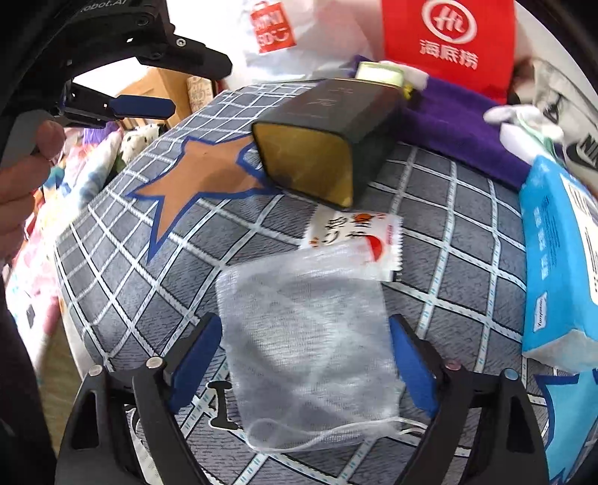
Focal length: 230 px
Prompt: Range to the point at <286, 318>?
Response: 12.2 cm

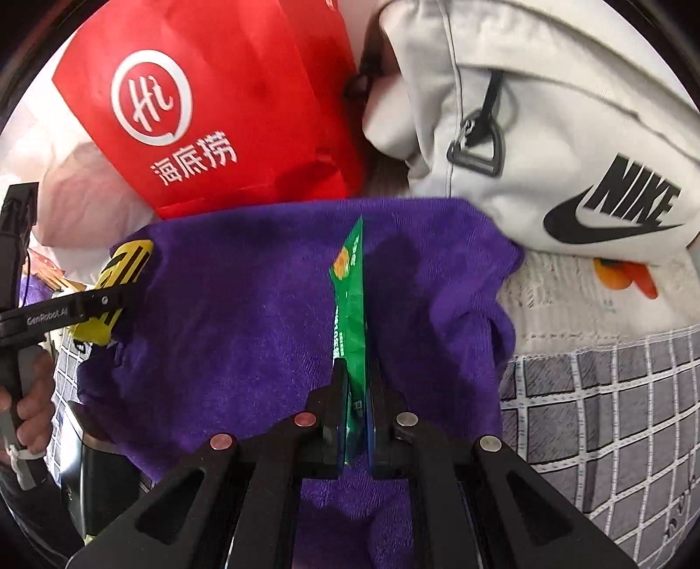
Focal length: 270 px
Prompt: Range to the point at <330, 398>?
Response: 8.6 cm

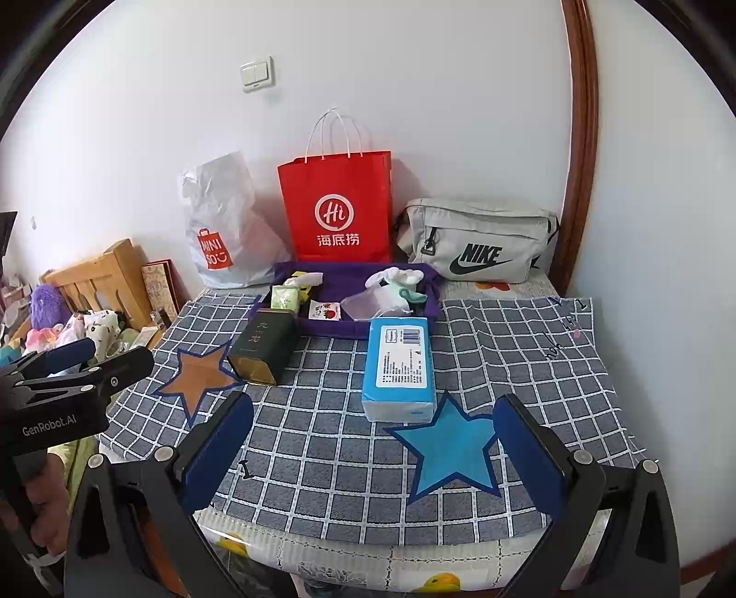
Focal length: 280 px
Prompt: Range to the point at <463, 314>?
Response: 52.4 cm

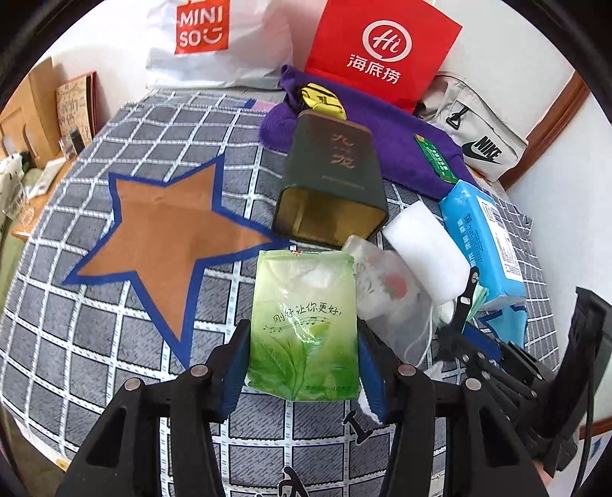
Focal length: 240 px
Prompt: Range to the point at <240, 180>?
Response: 20.7 cm

